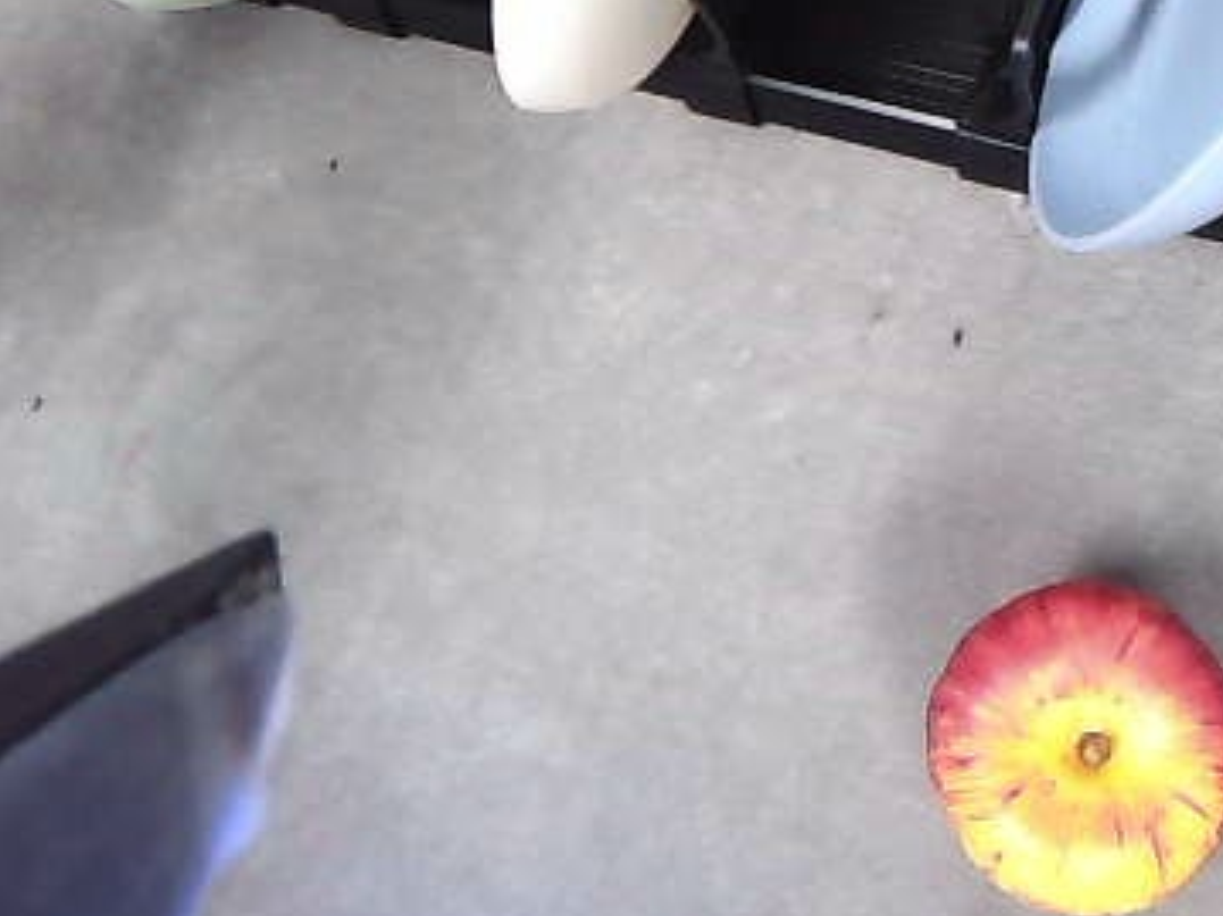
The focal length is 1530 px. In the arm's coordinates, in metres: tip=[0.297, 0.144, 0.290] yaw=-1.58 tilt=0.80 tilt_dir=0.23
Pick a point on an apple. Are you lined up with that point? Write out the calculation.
Apple: pixel (1064, 798)
Where the gripper would land if lowered straight down: (1085, 810)
Offset right in the picture ≈ 0.022 m
Offset up in the picture ≈ -0.021 m
Picture right, in the arm's axes = (cos(yaw), sin(yaw)) = (cos(-1.58), sin(-1.58)) = (-0.009, -1.000)
Picture up, in the arm's axes = (-sin(yaw), cos(yaw)) = (1.000, -0.009)
Move = offset right × picture right + offset up × picture up = 0.022 × (-0.009, -1.000) + (-0.021) × (1.000, -0.009) = (-0.021, -0.022) m
Target = tip + move = (0.297, 0.144) + (-0.021, -0.022) = (0.276, 0.122) m
Length of the move = √((-0.021)² + (-0.022)²) = 0.030 m
Lined up (within 0.02 m)? 0.030 ≥ 0.02, so no
